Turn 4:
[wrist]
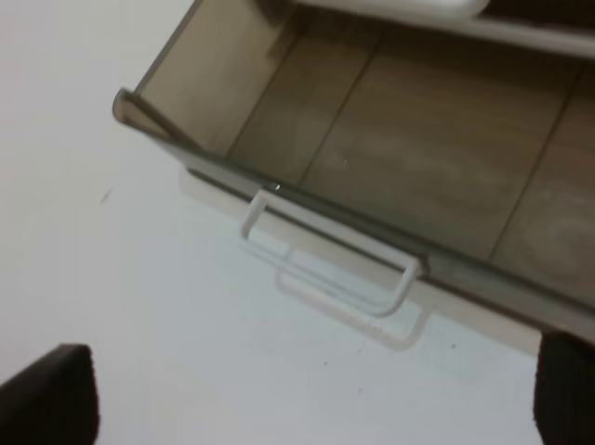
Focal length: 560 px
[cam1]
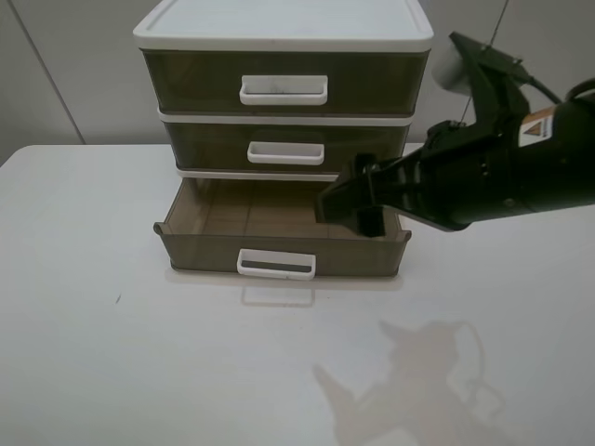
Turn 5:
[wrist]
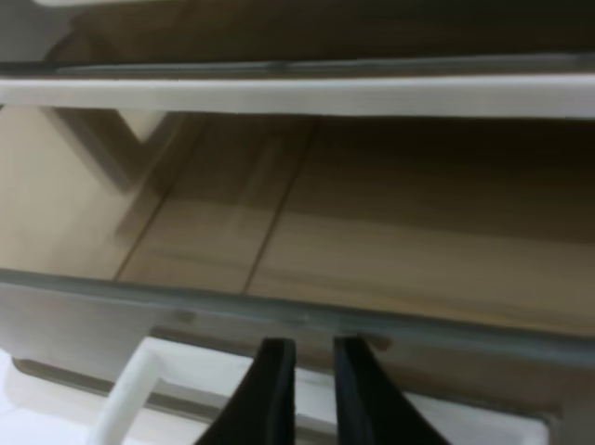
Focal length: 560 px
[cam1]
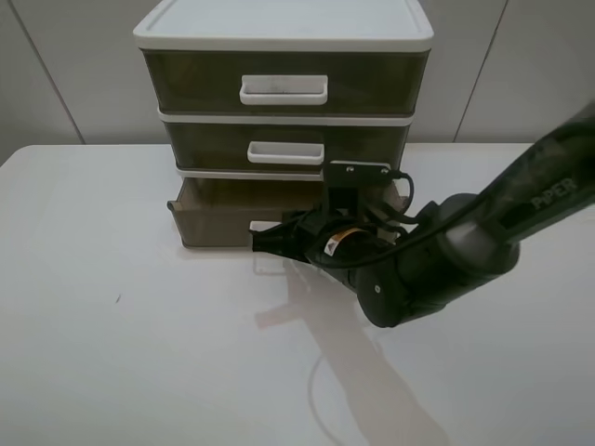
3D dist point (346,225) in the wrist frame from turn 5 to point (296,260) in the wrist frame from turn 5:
26mm
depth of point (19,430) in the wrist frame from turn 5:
228mm
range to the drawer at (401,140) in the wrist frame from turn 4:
379mm
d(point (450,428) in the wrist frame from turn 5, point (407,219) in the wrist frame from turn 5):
118mm
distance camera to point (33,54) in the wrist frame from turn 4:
560mm
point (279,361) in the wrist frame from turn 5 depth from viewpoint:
103mm
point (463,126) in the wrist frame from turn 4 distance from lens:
366mm
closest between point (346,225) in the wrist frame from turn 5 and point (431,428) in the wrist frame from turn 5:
point (431,428) in the wrist frame from turn 5
